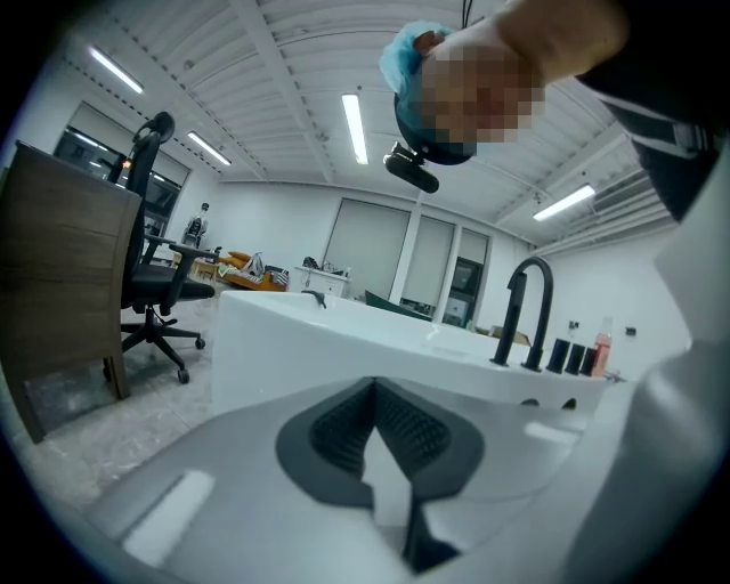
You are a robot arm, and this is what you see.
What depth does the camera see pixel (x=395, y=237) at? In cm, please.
330.8 centimeters.

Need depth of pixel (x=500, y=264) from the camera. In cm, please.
300.4 centimeters.

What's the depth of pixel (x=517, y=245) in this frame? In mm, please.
2979 millimeters.

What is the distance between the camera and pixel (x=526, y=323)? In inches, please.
114.0 inches.

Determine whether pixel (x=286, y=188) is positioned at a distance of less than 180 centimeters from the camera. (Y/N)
N.

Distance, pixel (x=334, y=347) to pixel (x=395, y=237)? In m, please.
3.314 meters.

